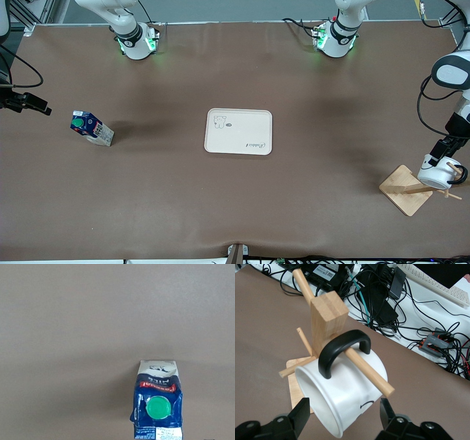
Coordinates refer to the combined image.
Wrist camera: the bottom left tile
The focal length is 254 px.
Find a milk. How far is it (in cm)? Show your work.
Pixel: (157, 409)
Edge pixels: (133, 400), (181, 400)
Span in pixels = 181 - 133 = 48 px
Real span ≈ 6.9 cm
Distance = focal length × real span / span in pixels = 254 × 6.9 / 48 = 36.5 cm
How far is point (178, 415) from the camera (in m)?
0.35
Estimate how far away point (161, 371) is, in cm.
45.9
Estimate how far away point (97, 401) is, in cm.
56.4
